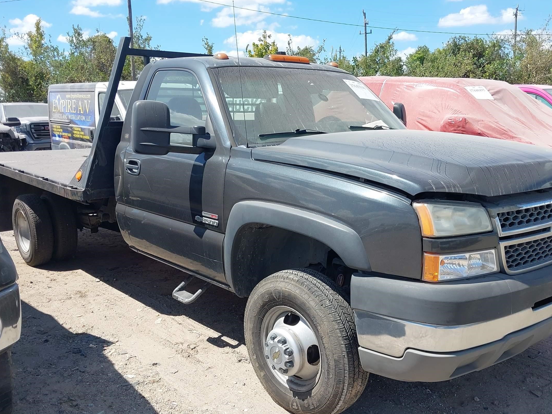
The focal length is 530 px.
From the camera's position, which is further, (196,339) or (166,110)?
(196,339)

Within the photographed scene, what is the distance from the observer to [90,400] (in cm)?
327

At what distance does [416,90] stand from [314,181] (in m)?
4.68

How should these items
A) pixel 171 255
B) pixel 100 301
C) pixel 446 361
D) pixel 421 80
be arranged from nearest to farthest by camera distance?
pixel 446 361
pixel 171 255
pixel 100 301
pixel 421 80

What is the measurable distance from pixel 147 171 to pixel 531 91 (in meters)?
7.67

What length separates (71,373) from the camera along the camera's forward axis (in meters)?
3.59

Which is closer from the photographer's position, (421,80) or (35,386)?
(35,386)

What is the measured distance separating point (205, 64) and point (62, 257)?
10.5ft

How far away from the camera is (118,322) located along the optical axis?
4.46 m

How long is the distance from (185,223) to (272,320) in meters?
1.02

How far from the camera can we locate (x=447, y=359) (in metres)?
2.37

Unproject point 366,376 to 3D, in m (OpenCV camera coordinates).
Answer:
(0.47, 0.89, 2.76)

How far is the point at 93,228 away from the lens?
18.7 ft

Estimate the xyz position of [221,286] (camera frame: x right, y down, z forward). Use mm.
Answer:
(-366, 537, 3619)

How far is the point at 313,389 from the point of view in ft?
9.51

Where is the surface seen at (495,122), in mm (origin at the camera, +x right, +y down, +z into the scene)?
(2596, -1005, 6233)

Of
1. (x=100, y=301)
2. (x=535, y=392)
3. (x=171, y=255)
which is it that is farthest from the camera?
(x=100, y=301)

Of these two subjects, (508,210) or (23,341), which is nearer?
(508,210)

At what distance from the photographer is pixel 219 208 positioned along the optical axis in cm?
341

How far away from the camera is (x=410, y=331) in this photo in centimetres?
239

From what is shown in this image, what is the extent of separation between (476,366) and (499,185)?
2.85 ft

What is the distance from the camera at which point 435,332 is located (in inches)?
91.9

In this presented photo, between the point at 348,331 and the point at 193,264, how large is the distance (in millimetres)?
1448
